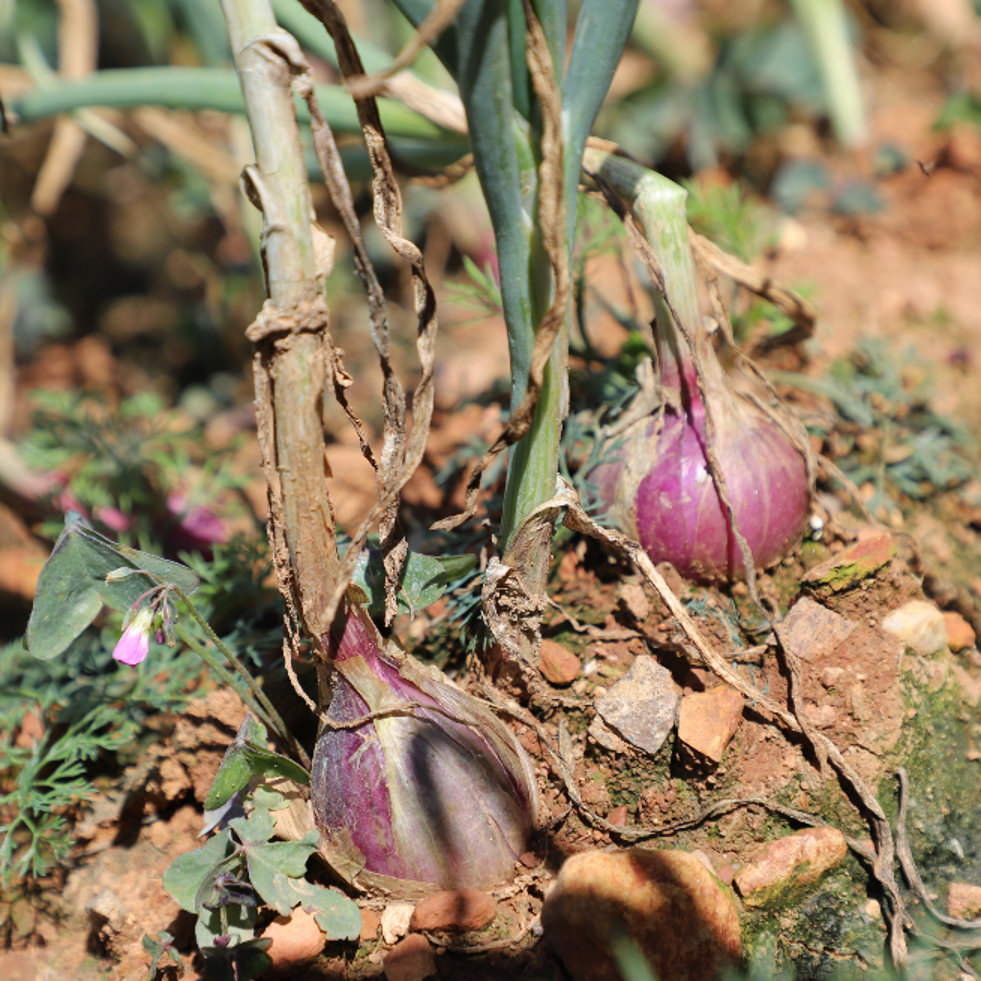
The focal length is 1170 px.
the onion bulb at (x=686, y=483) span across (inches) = 2.2
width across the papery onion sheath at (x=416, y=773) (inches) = 2.0
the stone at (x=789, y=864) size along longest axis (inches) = 1.2
